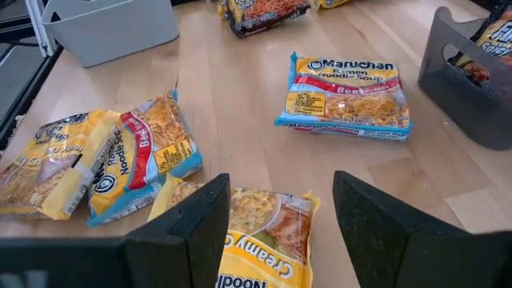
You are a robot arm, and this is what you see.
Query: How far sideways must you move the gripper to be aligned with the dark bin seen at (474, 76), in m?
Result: 0.185 meters to the right, roughly.
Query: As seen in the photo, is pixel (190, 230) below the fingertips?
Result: Yes.
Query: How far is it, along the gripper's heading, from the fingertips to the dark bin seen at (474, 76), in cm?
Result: About 14.5 centimeters along the axis.
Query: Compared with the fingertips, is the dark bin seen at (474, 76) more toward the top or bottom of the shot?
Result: The dark bin seen at (474, 76) is closer to the top edge than the fingertips.
